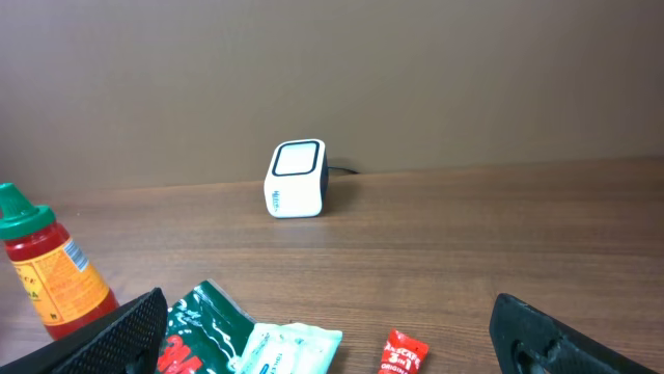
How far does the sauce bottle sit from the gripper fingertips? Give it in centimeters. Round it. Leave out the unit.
33
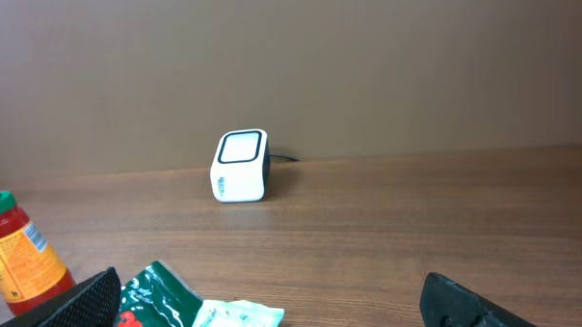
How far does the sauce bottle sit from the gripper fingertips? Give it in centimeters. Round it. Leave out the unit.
33
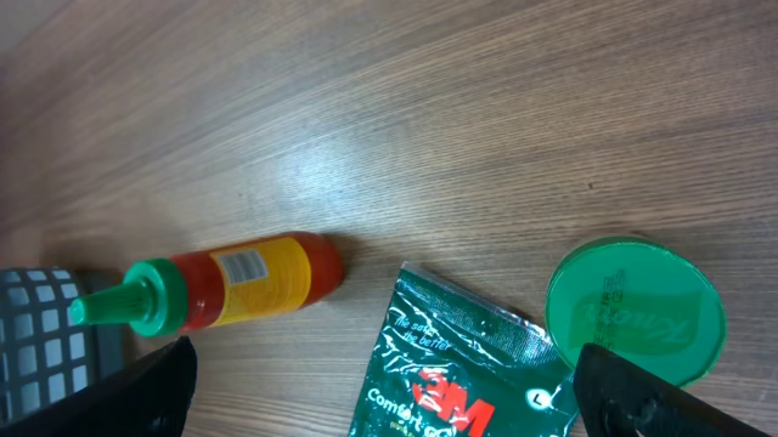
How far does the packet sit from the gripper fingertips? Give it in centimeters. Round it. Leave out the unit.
19
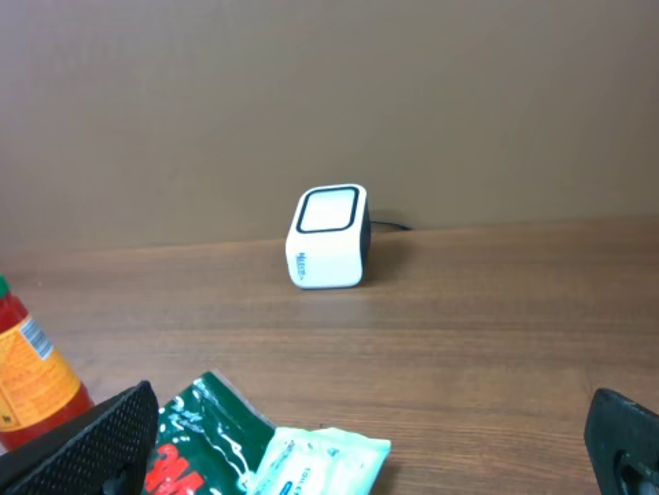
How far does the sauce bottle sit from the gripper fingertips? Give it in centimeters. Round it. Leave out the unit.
33
